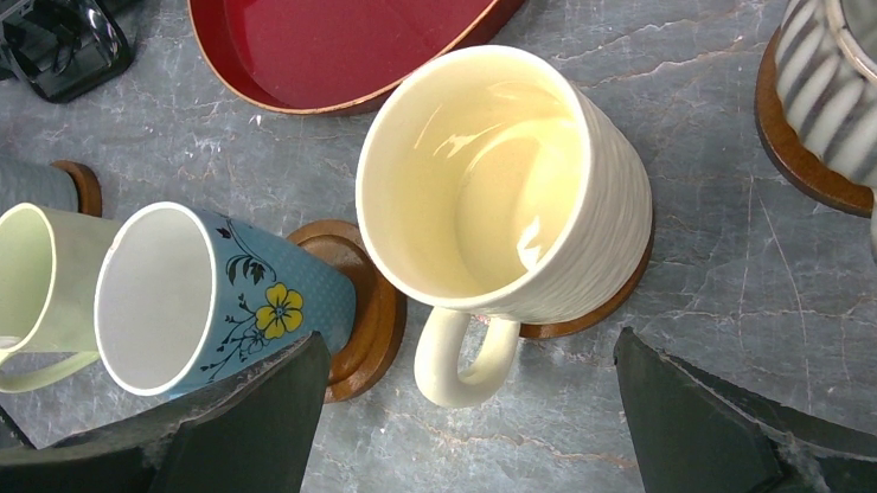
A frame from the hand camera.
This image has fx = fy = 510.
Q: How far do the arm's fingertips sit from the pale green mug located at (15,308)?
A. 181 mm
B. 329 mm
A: B.
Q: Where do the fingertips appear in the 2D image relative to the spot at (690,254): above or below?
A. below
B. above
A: A.
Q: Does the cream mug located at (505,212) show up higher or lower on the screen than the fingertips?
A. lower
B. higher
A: B.
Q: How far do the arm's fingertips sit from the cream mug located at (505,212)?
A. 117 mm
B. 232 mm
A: A.
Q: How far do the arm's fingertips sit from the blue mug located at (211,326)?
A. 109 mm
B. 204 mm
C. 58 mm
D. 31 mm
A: A.
